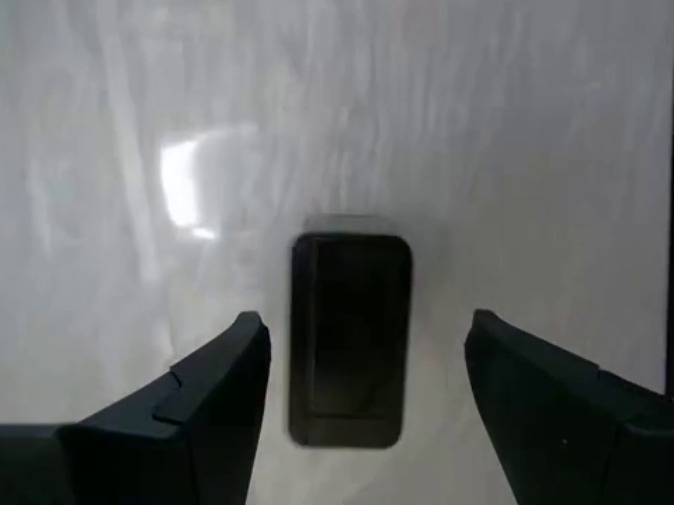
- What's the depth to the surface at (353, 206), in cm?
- approx. 20.0 cm
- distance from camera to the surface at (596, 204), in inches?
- approx. 8.0 in
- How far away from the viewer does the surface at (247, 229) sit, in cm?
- approx. 20.0 cm
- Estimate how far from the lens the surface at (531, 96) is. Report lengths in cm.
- approx. 19.7 cm
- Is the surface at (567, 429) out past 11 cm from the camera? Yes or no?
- no
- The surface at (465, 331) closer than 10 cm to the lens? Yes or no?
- no
